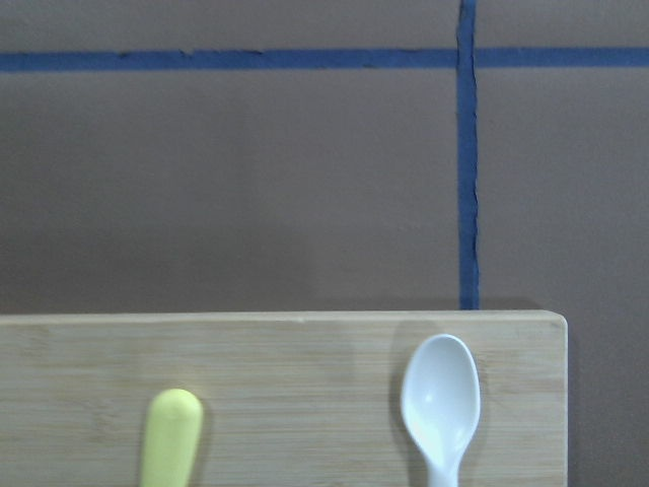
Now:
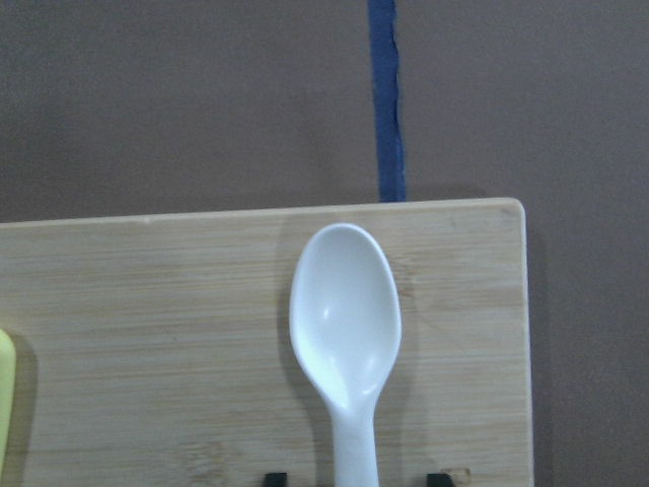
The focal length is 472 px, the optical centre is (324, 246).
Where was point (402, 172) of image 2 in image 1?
[476, 287]
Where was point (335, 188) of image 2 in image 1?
[427, 296]
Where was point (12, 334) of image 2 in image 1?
[199, 398]
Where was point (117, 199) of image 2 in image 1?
[269, 297]
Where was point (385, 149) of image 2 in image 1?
[465, 270]
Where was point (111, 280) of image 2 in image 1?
[273, 361]
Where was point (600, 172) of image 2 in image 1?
[619, 294]
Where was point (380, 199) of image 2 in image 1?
[461, 306]
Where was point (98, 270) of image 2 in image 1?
[265, 353]
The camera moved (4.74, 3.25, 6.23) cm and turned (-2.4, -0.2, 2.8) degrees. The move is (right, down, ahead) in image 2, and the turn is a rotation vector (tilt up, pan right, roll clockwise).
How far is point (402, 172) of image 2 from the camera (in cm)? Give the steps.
Match in image 1: (476, 287)
Lens distortion: small
With the camera's turn undone = (476, 287) rotated by (2.4, 0.2, -2.8) degrees = (479, 260)
Shift in y = 260 − 172 = 88 px
Pixels from centre = 260 − 246 = 14 px
Depth = (focal length × move down − pixels from centre × move ahead) / shift = (472 × 3.25 − 14 × 6.23) / 88 = (1534 − 87.22) / 88 = 1446.78 / 88 = 16.4 cm
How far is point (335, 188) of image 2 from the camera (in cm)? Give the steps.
Match in image 1: (427, 296)
Lens distortion: small
With the camera's turn undone = (427, 296) rotated by (2.4, 0.2, -2.8) degrees = (430, 271)
Shift in x = 430 − 335 = 95 px
Pixels from centre = 430 − 324 = 106 px
Depth = (focal length × move right − pixels from centre × move ahead) / shift = (472 × 4.74 − 106 × 6.23) / 95 = (2237.28 − 660.38) / 95 = 1576.9 / 95 = 16.6 cm
